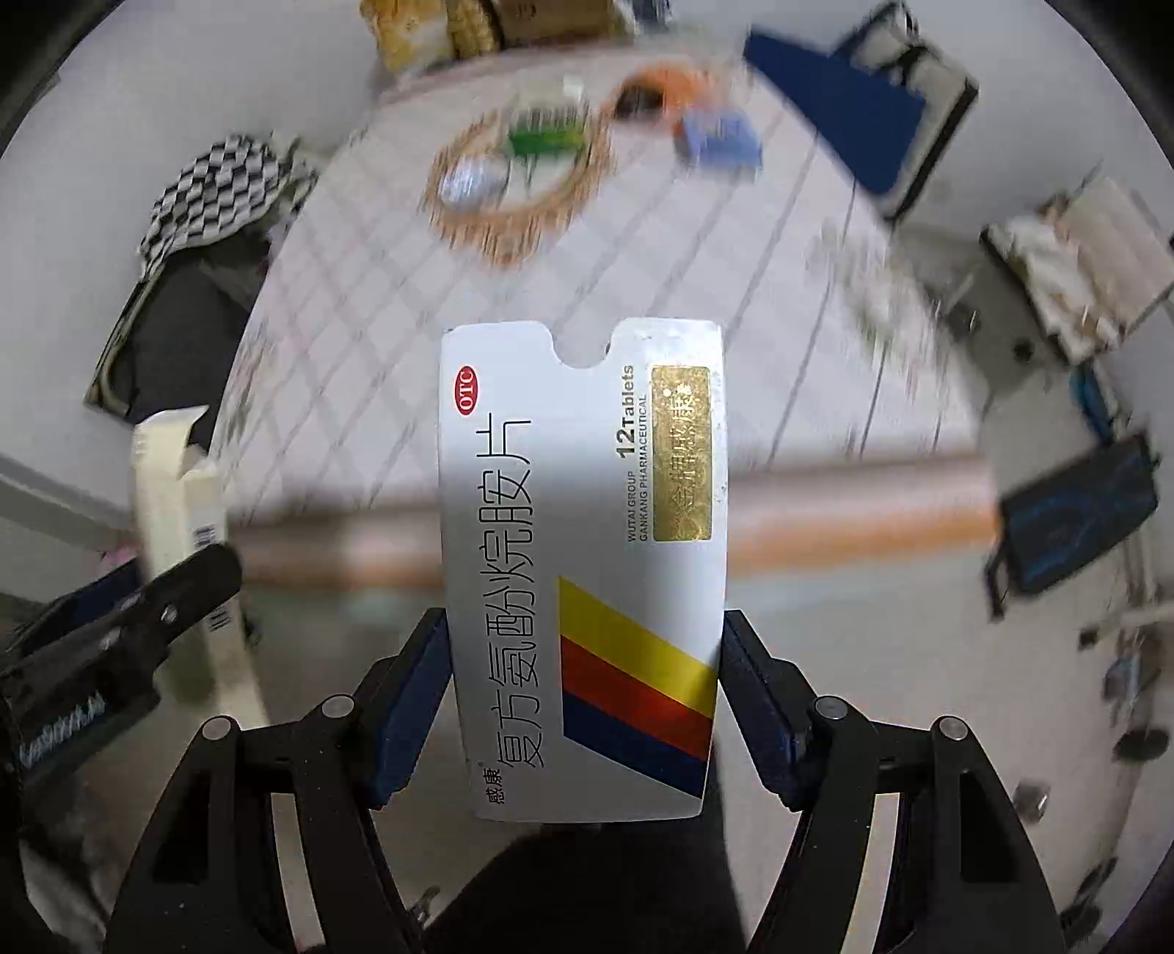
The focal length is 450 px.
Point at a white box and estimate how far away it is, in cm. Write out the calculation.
Position in the image: (588, 573)
Opposite edges: (446, 575), (726, 567)
Span in pixels = sqrt((726 - 446)^2 + (575 - 567)^2) = 280 px
Real span: about 6.8 cm
Distance = focal length * real span / span in pixels = 450 * 6.8 / 280 = 10.9 cm
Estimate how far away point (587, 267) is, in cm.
32.5
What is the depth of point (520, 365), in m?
0.104
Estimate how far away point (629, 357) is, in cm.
10.5
